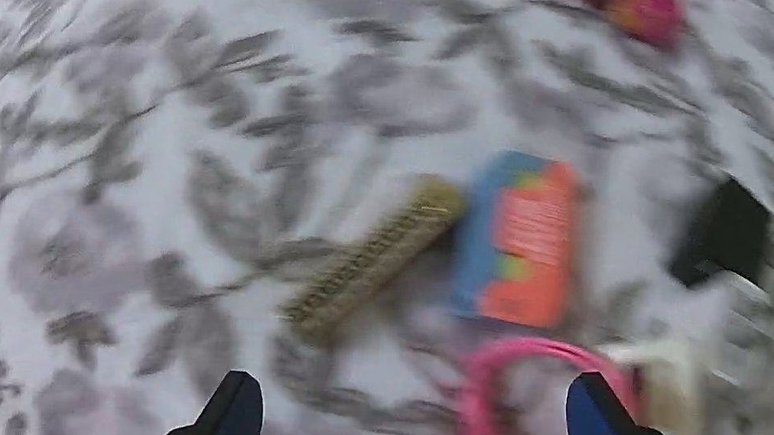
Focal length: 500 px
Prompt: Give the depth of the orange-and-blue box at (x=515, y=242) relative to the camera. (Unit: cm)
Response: approx. 19cm

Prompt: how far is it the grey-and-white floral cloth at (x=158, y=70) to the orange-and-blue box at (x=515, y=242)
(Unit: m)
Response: approx. 0.19m

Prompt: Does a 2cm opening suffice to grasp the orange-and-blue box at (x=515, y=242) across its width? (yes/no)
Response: no

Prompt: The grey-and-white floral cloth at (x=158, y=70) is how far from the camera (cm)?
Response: approx. 22cm

